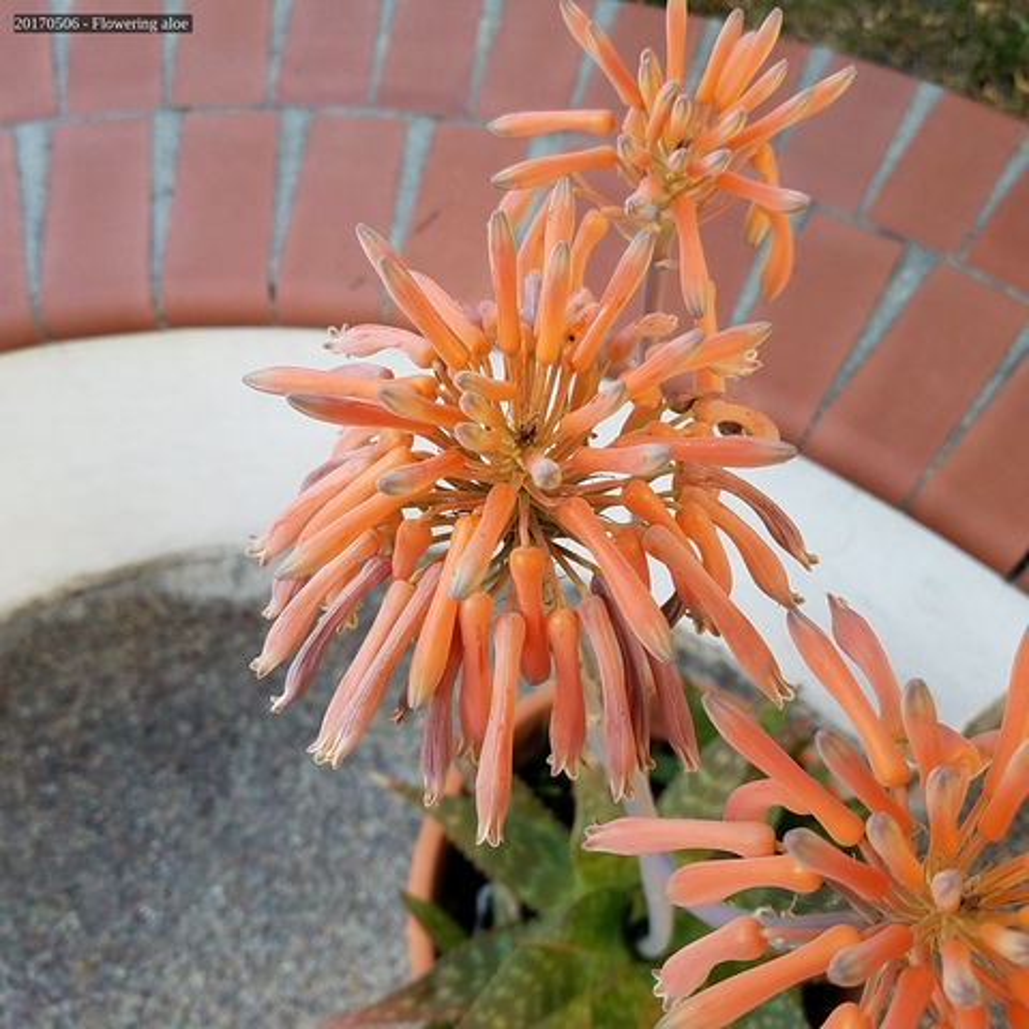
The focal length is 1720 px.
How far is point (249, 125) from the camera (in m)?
0.465
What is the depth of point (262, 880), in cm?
51.0
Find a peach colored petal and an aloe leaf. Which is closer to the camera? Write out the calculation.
Peach colored petal: pixel (500, 732), depth ≈ 27.7 cm
Aloe leaf: pixel (517, 849), depth ≈ 39.2 cm
Depths: 27.7 < 39.2
Closer: peach colored petal
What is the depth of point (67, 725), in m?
0.534
